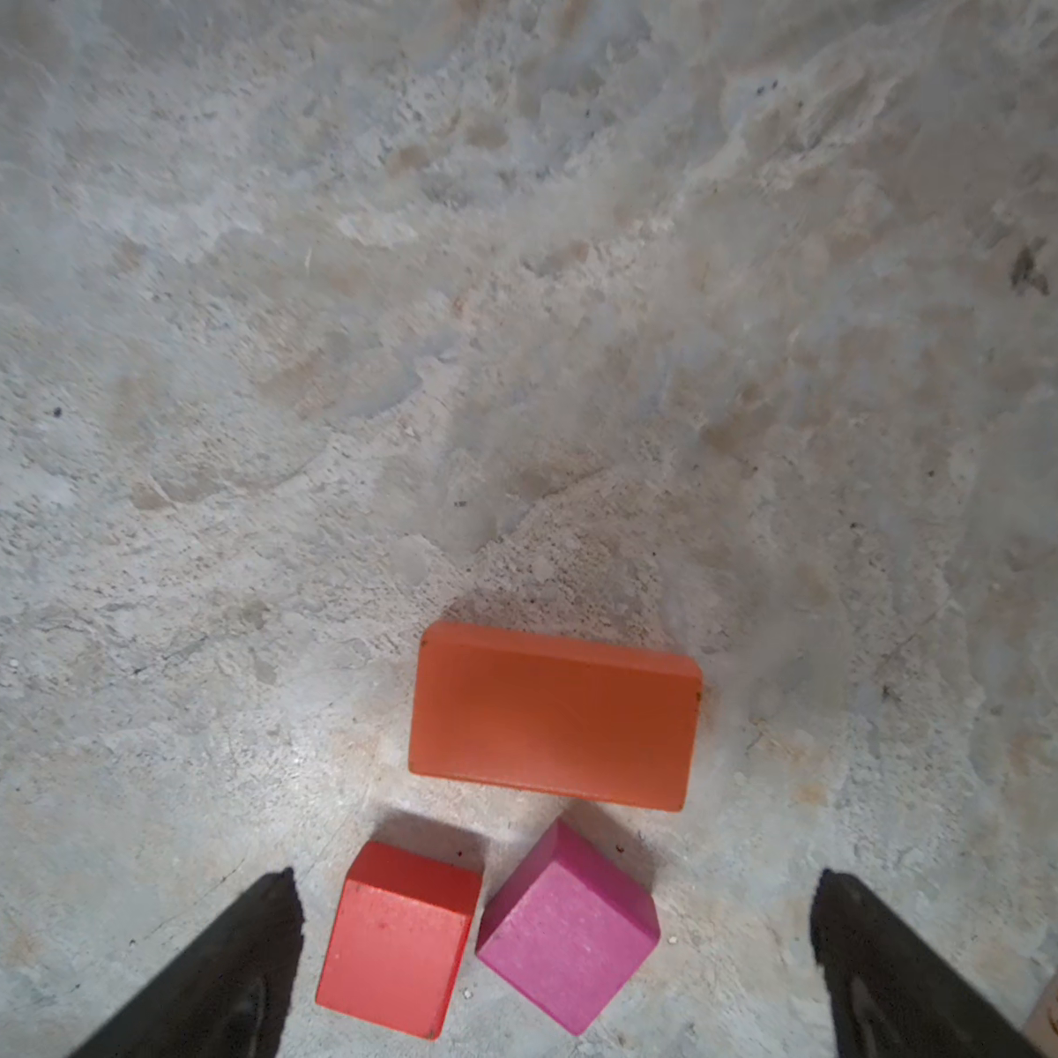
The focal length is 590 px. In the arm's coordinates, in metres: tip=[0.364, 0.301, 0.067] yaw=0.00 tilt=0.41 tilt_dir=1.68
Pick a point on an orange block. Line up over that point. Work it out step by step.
Orange block: at (550, 714)
Going straight down, the gripper lands at: (552, 812)
Gap right in the image: about 0.000 m
Gap up in the image: about 0.020 m
Image right, in the arm's axes = (cos(yaw), sin(yaw)) = (cos(0.00), sin(0.00)) = (1.000, 0.000)
Image up, in the arm's axes = (-sin(yaw), cos(yaw)) = (0.000, 1.000)
Move = gap right * image right + gap up * image up = 0.000 * (1.000, 0.000) + 0.020 * (0.000, 1.000) = (0.000, 0.020) m
Target = tip + move = (0.364, 0.301) + (0.000, 0.020) = (0.364, 0.321) m
Length of the move = sqrt(0.000^2 + 0.020^2) = 0.02000 m
Lined up to begin with (within 0.02 m)? 0.02000 >= 0.02, so no
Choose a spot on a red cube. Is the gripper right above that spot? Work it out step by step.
Red cube: at (409, 897)
Going straight down, the gripper lands at: (552, 812)
Gap right in the image: about -0.032 m
Gap up in the image: about -0.019 m
Image right, in the arm's axes = (cos(yaw), sin(yaw)) = (cos(0.00), sin(0.00)) = (1.000, 0.000)
Image up, in the arm's axes = (-sin(yaw), cos(yaw)) = (0.000, 1.000)
Move = gap right * image right + gap up * image up = -0.032 * (1.000, 0.000) + (-0.019) * (0.000, 1.000) = (-0.032, -0.019) m
Target = tip + move = (0.364, 0.301) + (-0.032, -0.019) = (0.332, 0.282) m
Length of the move = sqrt((-0.032)^2 + (-0.019)^2) = 0.037 m
Lined up (within 0.02 m)? 0.037 >= 0.02, so no
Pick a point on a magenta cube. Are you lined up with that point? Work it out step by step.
Magenta cube: at (568, 935)
Going straight down, the gripper lands at: (552, 812)
Gap right in the image: about 0.003 m
Gap up in the image: about -0.026 m
Image right, in the arm's axes = (cos(yaw), sin(yaw)) = (cos(0.00), sin(0.00)) = (1.000, 0.000)
Image up, in the arm's axes = (-sin(yaw), cos(yaw)) = (0.000, 1.000)
Move = gap right * image right + gap up * image up = 0.003 * (1.000, 0.000) + (-0.026) * (0.000, 1.000) = (0.003, -0.026) m
Target = tip + move = (0.364, 0.301) + (0.003, -0.026) = (0.367, 0.275) m
Length of the move = sqrt(0.003^2 + (-0.026)^2) = 0.026 m
Lined up (within 0.02 m)? 0.026 >= 0.02, so no
